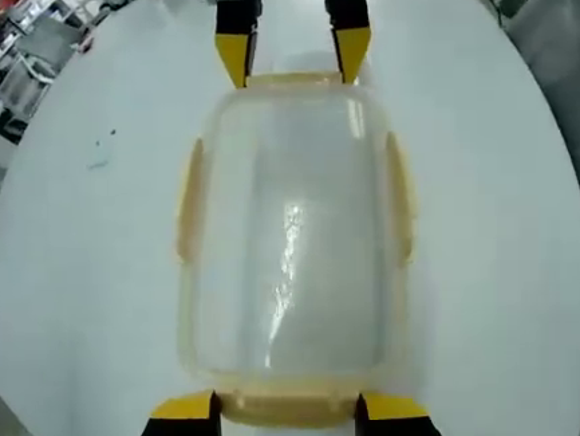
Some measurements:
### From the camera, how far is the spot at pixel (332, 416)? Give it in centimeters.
About 10 cm.

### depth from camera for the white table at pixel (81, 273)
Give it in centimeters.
About 27 cm.

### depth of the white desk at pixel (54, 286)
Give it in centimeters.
About 28 cm.

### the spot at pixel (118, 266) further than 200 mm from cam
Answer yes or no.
Yes.

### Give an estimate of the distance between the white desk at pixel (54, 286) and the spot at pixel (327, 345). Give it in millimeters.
About 364 mm.

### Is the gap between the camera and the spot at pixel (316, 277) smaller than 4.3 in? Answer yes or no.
No.

